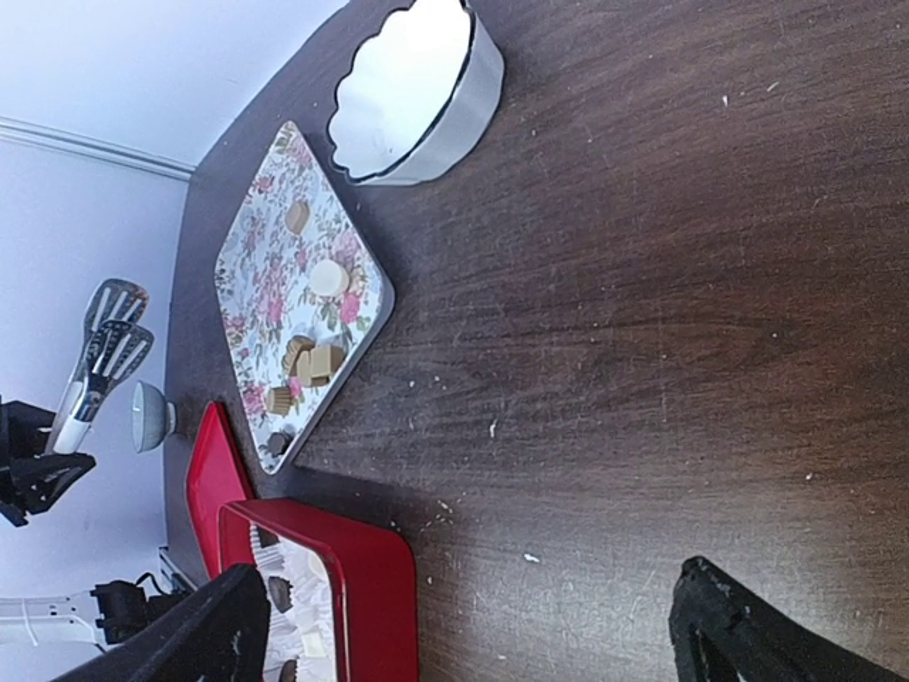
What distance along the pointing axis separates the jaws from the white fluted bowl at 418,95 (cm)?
Approx. 29.2 centimetres.
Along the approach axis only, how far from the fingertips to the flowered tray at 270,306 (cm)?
Approx. 34.3 centimetres.
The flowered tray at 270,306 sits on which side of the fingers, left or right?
Left.
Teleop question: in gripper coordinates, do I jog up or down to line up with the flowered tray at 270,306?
Down.
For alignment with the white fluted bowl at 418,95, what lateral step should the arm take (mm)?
33 millimetres to the left.
